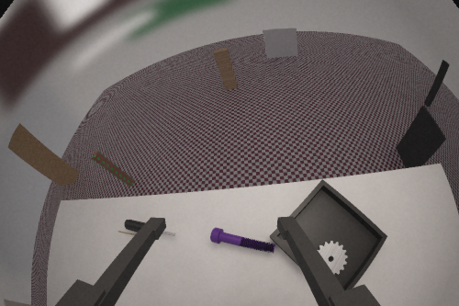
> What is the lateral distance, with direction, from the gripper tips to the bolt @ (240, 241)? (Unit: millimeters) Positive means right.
23
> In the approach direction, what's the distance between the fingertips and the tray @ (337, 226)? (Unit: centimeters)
7.3
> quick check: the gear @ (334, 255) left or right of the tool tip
right
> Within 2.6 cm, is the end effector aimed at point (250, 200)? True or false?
False.
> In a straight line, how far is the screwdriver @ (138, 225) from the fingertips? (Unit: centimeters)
23.6
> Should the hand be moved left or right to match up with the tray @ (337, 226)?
right
